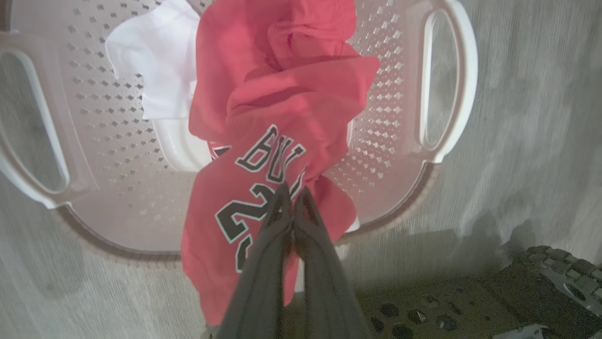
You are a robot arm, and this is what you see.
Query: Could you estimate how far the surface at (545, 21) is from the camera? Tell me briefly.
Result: From the viewpoint of this photo, the surface at (545, 21) is 0.330 meters away.
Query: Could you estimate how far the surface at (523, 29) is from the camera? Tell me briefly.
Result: From the viewpoint of this photo, the surface at (523, 29) is 0.328 meters away.
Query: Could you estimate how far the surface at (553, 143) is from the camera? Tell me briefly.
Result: From the viewpoint of this photo, the surface at (553, 143) is 0.356 meters away.
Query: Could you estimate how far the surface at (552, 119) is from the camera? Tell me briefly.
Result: From the viewpoint of this photo, the surface at (552, 119) is 0.349 meters away.
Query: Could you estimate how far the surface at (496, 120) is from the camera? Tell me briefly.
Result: From the viewpoint of this photo, the surface at (496, 120) is 0.341 meters away.
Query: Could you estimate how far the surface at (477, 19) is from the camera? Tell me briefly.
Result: From the viewpoint of this photo, the surface at (477, 19) is 0.313 meters away.
